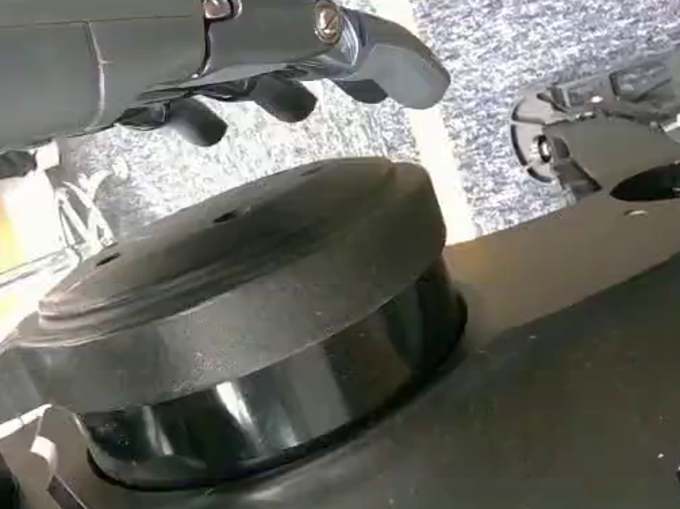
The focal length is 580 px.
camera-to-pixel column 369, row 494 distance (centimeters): 12.0
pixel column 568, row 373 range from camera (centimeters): 14.2
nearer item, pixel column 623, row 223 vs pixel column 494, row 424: pixel column 494, row 424
